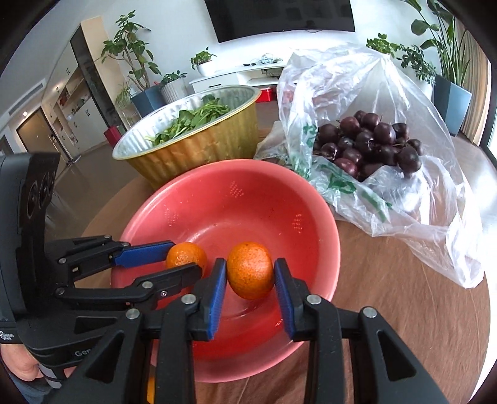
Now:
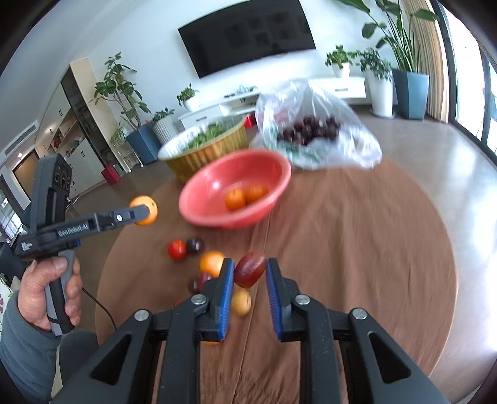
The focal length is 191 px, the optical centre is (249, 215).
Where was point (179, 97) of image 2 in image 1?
[193, 60]
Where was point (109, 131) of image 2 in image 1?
[116, 91]
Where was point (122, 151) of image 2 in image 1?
[127, 112]
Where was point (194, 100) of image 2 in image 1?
[210, 65]
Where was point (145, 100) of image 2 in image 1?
[157, 61]
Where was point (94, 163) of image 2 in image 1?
[98, 123]
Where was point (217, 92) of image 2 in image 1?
[236, 59]
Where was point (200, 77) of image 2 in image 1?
[220, 41]
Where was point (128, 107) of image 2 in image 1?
[137, 66]
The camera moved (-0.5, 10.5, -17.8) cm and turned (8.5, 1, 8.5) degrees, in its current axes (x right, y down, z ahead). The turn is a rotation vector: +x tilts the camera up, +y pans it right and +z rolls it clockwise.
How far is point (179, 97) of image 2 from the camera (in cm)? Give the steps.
In image 1: (193, 60)
Lens distortion: too large to triangulate
Depth by eye ≈ 173.1 cm
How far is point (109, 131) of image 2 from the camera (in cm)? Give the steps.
In image 1: (116, 91)
Lens distortion: too large to triangulate
Depth by eye ≈ 215.6 cm
